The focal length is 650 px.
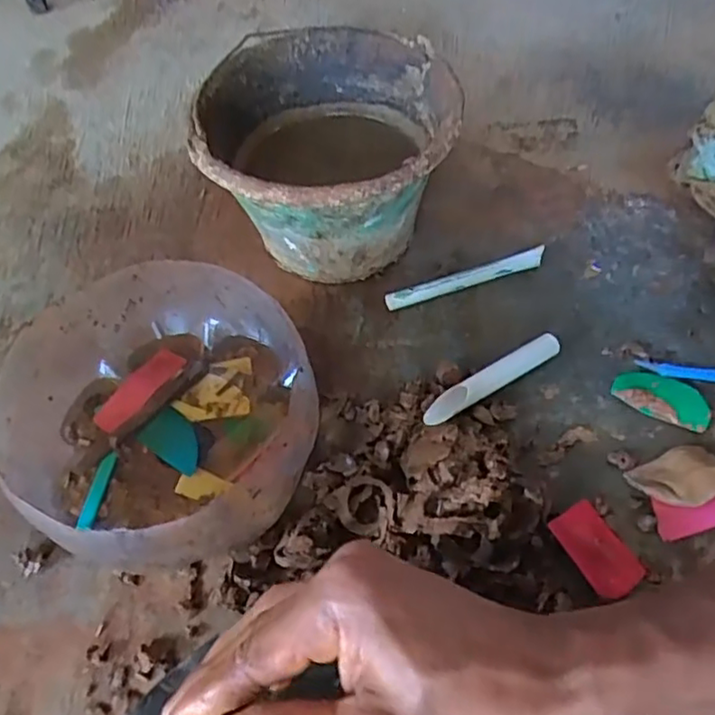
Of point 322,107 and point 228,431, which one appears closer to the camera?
point 228,431

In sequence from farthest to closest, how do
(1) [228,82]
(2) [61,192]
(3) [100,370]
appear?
(2) [61,192] → (1) [228,82] → (3) [100,370]

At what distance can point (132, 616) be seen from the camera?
51.3 cm

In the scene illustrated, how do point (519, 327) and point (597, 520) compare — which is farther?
point (519, 327)

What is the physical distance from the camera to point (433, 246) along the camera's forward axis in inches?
27.22

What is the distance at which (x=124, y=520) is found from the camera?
0.535 meters

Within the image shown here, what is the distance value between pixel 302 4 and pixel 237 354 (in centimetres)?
64.5

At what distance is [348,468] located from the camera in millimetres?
561

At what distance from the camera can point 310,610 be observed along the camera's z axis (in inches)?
9.48

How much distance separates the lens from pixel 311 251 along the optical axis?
63.8 cm

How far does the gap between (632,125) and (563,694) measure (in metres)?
0.698

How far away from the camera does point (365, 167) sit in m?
0.710

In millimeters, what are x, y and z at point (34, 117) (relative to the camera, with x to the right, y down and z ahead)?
(-458, -340, 918)

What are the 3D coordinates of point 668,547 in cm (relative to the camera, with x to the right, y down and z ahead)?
(24.2, 14.8, 50.4)

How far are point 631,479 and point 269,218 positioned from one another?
1.290 ft

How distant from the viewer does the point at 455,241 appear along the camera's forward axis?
69.9cm

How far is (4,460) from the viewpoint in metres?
0.512

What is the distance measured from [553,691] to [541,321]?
0.437 m

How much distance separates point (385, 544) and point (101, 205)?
21.99 inches

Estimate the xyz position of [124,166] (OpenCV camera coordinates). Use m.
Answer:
(-0.303, -0.248, 0.841)

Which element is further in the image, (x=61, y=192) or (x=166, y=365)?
(x=61, y=192)

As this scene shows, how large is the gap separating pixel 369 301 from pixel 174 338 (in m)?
0.199

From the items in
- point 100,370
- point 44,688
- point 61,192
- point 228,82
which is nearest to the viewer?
point 44,688
